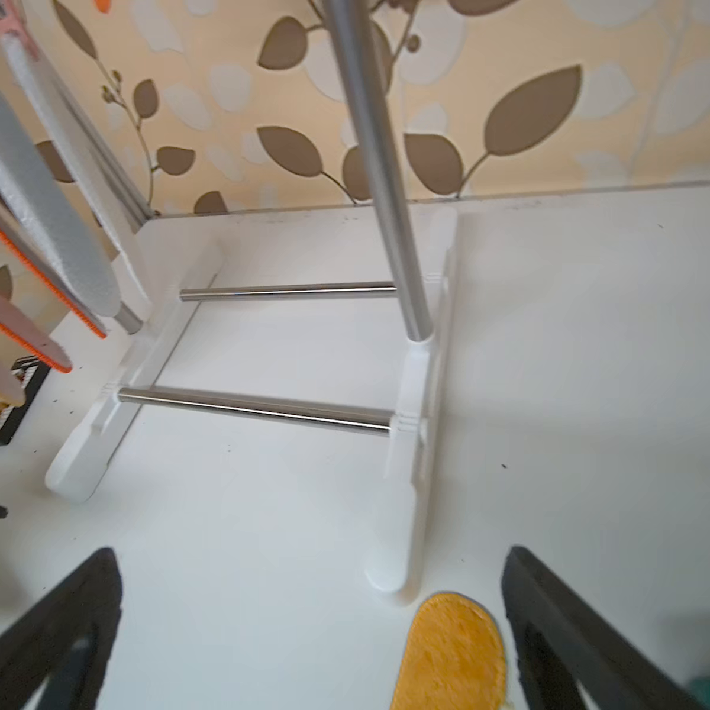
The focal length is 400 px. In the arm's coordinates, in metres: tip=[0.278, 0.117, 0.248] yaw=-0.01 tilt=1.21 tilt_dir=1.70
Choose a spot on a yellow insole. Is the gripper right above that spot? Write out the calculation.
Yellow insole: at (452, 669)
Where the gripper would land: (431, 670)
Error right in the picture ≈ 0.014 m
Error up in the picture ≈ 0.000 m
Picture right, in the arm's axes = (cos(yaw), sin(yaw)) = (cos(-0.01), sin(-0.01)) = (1.000, -0.010)
Picture up, in the arm's axes = (-sin(yaw), cos(yaw)) = (0.010, 1.000)
Move = error right · picture right + error up · picture up = 0.014 · (1.000, -0.010) + 0.000 · (0.010, 1.000) = (0.014, 0.000) m
Goal = tip + move = (0.278, 0.117) + (0.014, 0.000) = (0.292, 0.117) m
Distance to move = √(0.014² + 0.000²) = 0.014 m
Lined up (within 0.02 m)? 0.014 < 0.02, so yes
